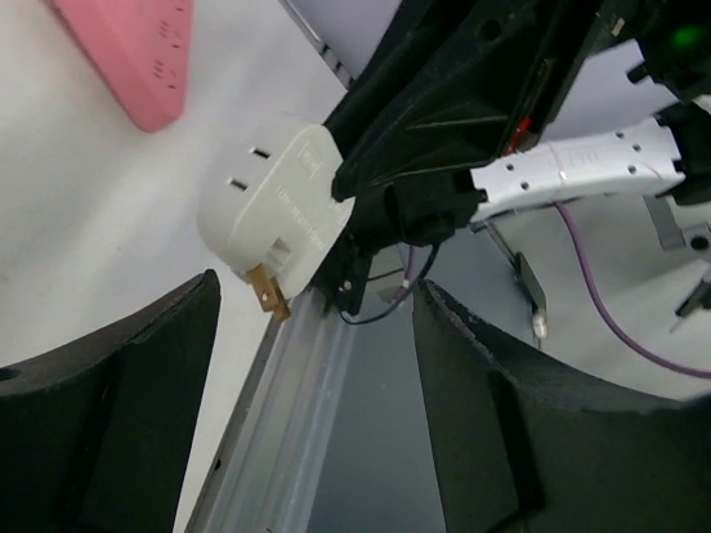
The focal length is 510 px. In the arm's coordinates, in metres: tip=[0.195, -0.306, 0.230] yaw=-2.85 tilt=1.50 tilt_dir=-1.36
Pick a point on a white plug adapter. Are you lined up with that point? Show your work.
White plug adapter: pixel (268, 210)
Spot straight below the gripper: (27, 402)
Offset right in the picture ~ -0.014 m (measured in the arm's xy plane; from this camera angle, the point appears right of the landing spot)
Offset up in the picture ~ 0.024 m
Picture right, in the arm's axes = (cos(yaw), sin(yaw)) = (cos(-2.85), sin(-2.85)) = (-0.958, -0.287)
Picture up, in the arm's axes = (-sin(yaw), cos(yaw)) = (0.287, -0.958)
Move = offset right * picture right + offset up * picture up = -0.014 * (-0.958, -0.287) + 0.024 * (0.287, -0.958) = (0.020, -0.019) m
New position = tip + move = (0.195, -0.306) + (0.020, -0.019) = (0.215, -0.325) m
Distance to move = sqrt(0.020**2 + (-0.019)**2) = 0.028 m
Lined up (within 0.02 m)? 0.028 >= 0.02, so no
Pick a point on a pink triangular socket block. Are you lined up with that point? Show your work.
Pink triangular socket block: pixel (125, 8)
Spot straight below the gripper: (27, 402)
Offset right in the picture ~ -0.039 m (measured in the arm's xy plane; from this camera angle, the point appears right of the landing spot)
Offset up in the picture ~ 0.259 m
Picture right, in the arm's axes = (cos(yaw), sin(yaw)) = (cos(-2.85), sin(-2.85)) = (-0.958, -0.287)
Picture up, in the arm's axes = (-sin(yaw), cos(yaw)) = (0.287, -0.958)
Move = offset right * picture right + offset up * picture up = -0.039 * (-0.958, -0.287) + 0.259 * (0.287, -0.958) = (0.112, -0.237) m
New position = tip + move = (0.195, -0.306) + (0.112, -0.237) = (0.307, -0.543) m
Distance to move = sqrt(0.112**2 + (-0.237)**2) = 0.262 m
Lined up (within 0.02 m)? 0.262 >= 0.02, so no
